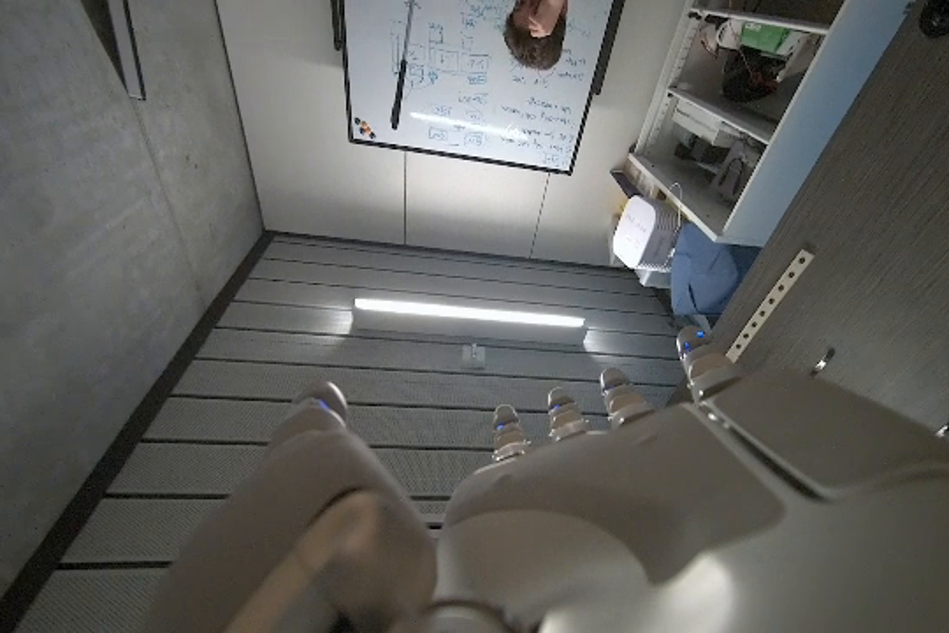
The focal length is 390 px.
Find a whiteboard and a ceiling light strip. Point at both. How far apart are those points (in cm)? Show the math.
Whiteboard: pixel (459, 80), depth ≈ 188.1 cm
Ceiling light strip: pixel (466, 315), depth ≈ 206.0 cm
Gap in the image plane ≈ 103.7 cm
Depth gap = 206.0 − 188.1 = 17.9 cm
Distance = √(gap in the image plane² + depth gap²) = √(103.7² + 17.9²) = 105.2 cm
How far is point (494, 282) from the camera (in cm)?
255.1
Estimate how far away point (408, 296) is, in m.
2.292
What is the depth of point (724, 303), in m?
1.737
